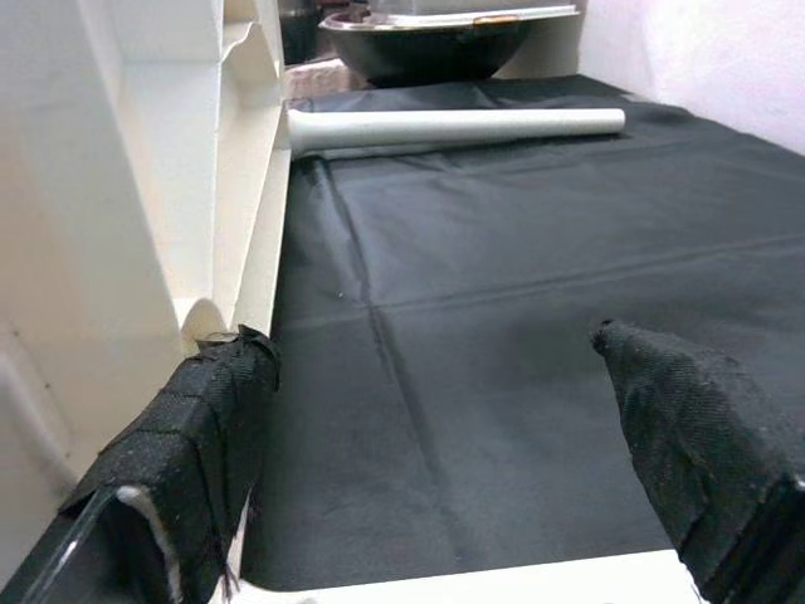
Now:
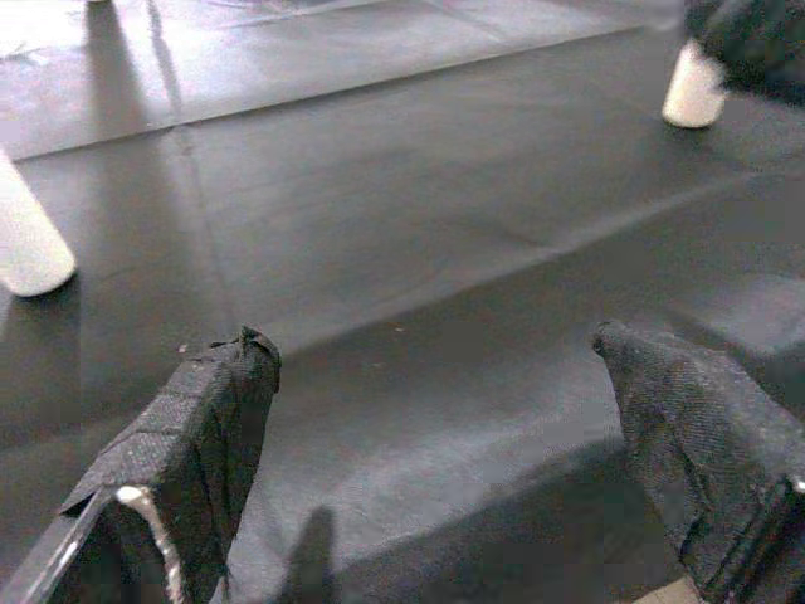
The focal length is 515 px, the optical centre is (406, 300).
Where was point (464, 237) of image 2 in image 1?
hidden
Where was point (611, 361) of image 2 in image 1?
on the gripper
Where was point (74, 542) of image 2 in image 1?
on the gripper
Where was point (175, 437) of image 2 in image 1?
on the gripper
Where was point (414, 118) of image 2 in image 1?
hidden
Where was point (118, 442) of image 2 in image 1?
on the gripper
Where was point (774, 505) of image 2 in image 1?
on the gripper
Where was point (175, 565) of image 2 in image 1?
on the gripper
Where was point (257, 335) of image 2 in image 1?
on the gripper
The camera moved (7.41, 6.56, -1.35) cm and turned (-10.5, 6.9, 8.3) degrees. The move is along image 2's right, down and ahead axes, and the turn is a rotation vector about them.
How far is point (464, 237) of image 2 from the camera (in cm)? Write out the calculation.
In image 1: hidden, so can't triangulate
Depth ≈ 24.6 cm
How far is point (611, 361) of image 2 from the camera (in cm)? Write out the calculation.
In image 1: it moves with the camera, so can't triangulate
Depth ≈ 10.1 cm
